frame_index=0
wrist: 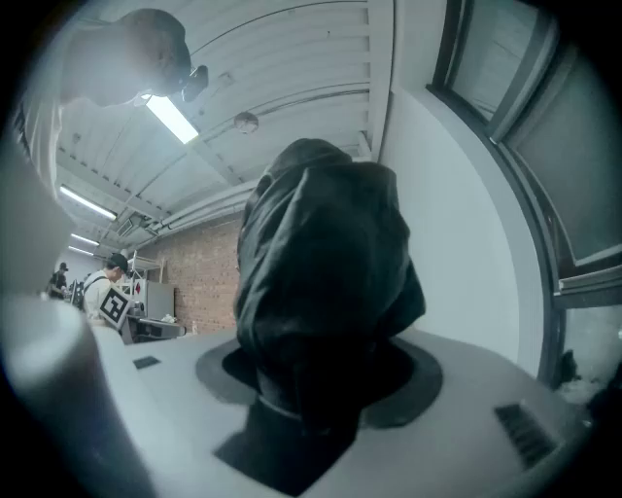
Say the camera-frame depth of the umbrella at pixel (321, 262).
0.063 m.
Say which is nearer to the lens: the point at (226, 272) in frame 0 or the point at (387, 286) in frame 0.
The point at (387, 286) in frame 0.
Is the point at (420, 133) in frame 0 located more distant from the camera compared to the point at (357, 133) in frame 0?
No.
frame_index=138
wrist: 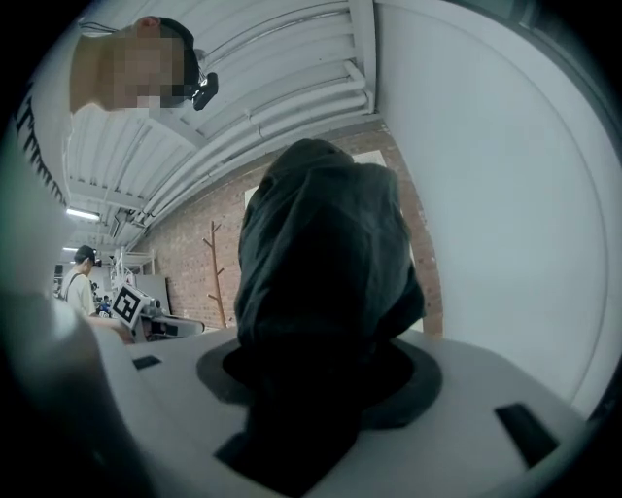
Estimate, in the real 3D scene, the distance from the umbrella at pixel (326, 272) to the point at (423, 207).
1.282 m.
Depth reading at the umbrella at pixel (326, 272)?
0.066 m.
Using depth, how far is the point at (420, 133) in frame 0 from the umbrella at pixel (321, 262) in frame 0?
1.215 m.
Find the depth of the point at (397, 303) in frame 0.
0.075 m.
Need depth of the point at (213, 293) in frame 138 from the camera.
1.421 m.
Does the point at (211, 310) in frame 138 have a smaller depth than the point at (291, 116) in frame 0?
No.
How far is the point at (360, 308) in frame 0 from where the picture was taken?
0.063 m.
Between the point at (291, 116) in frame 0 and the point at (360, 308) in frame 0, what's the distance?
1.782 m.
